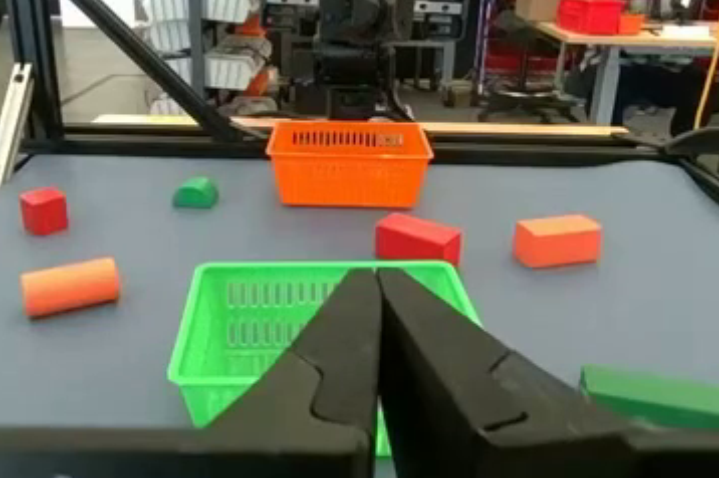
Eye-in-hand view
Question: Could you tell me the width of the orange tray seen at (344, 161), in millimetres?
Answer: The orange tray seen at (344, 161): about 138 mm.

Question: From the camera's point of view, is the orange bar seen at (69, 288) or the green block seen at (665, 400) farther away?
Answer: My answer is the orange bar.

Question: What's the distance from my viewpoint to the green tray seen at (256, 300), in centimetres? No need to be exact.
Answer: The camera is 38 cm from the green tray seen at (256, 300).

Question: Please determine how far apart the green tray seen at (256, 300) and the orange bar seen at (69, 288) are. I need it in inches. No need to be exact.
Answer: Best guess: 5 in.

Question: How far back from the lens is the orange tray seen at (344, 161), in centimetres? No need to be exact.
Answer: I'd say 58 cm.

